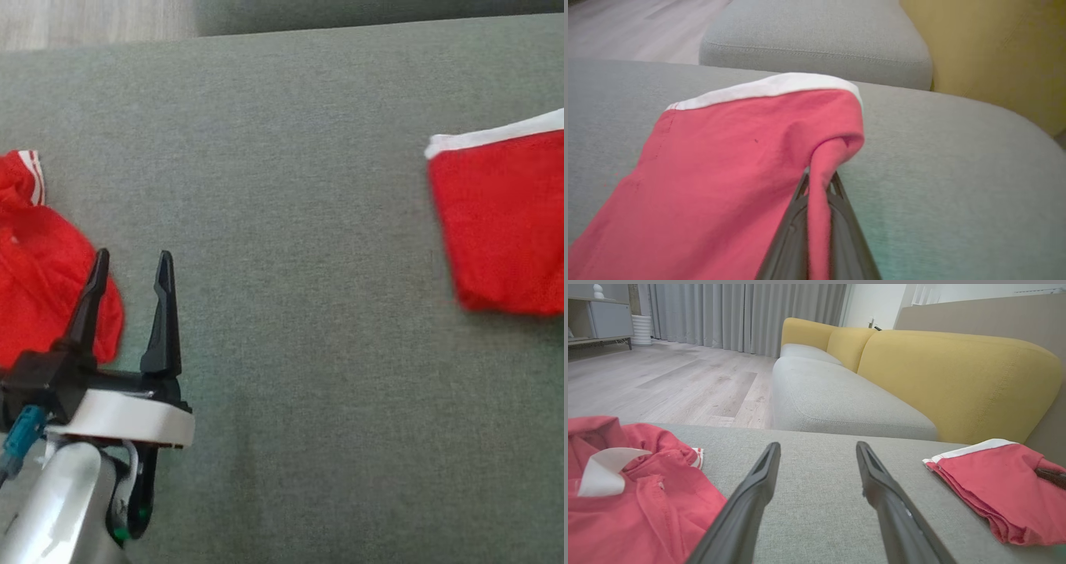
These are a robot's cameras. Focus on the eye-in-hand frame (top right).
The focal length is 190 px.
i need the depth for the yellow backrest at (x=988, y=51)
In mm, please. 335 millimeters
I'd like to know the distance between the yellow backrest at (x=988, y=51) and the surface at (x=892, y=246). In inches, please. 16.3 inches
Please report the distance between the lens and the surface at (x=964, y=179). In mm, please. 180 millimeters
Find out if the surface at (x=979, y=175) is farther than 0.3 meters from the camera no
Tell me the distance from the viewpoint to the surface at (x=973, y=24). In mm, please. 357 millimeters
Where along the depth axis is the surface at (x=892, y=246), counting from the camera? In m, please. 0.137 meters
